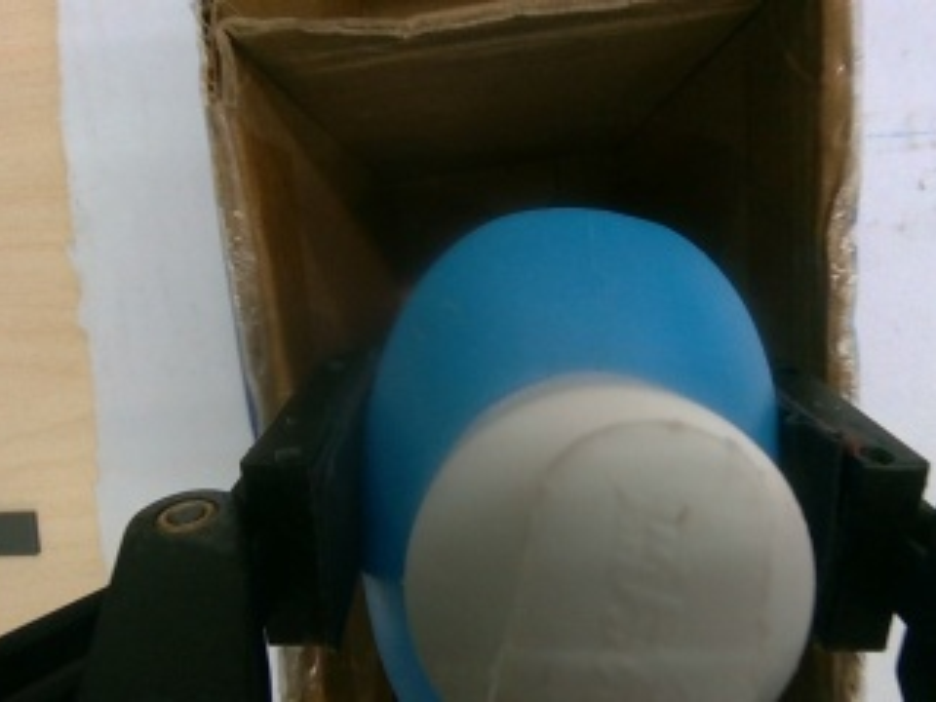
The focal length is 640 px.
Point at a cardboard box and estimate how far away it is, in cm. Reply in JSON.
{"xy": [416, 115], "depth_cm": 15.3}
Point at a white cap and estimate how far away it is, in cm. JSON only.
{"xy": [609, 580], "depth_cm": 5.6}
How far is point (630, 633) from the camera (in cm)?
5.6
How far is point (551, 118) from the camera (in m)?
0.177
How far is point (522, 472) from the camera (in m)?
0.058
